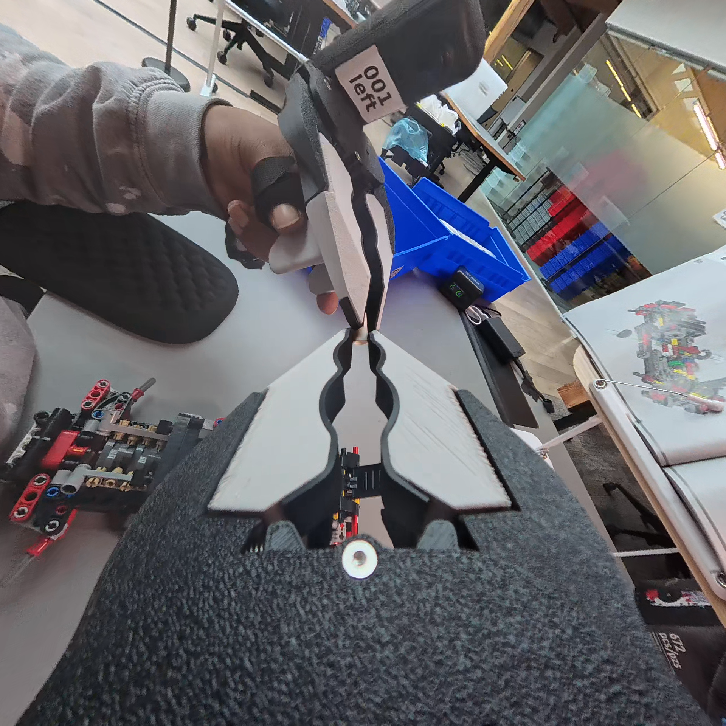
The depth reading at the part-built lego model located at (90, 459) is 18.3 cm.
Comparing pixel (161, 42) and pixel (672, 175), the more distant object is pixel (672, 175).
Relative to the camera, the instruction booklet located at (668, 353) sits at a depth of 34.6 cm.
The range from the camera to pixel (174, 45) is 212.3 cm.
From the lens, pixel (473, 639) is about 4.3 cm away.
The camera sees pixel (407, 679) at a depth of 4.0 cm.
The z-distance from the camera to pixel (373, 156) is 21.5 cm.
